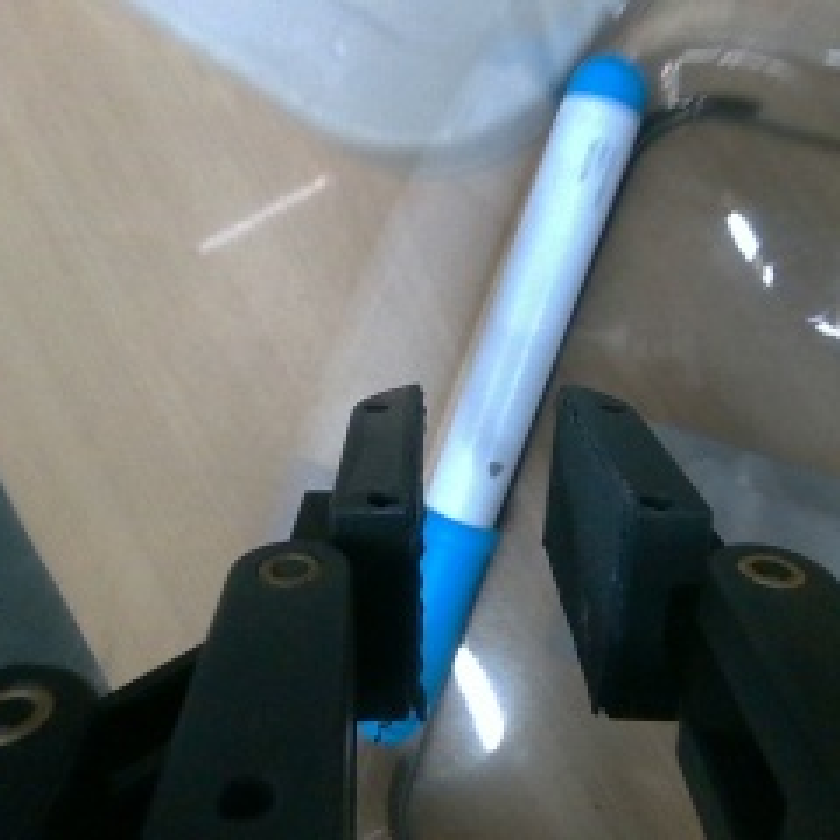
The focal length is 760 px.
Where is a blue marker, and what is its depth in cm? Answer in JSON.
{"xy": [596, 127], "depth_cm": 14.1}
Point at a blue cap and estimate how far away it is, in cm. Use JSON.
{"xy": [607, 78], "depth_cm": 14.2}
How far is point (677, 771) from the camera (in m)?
0.151
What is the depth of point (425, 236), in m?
0.163
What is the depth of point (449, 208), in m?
0.162
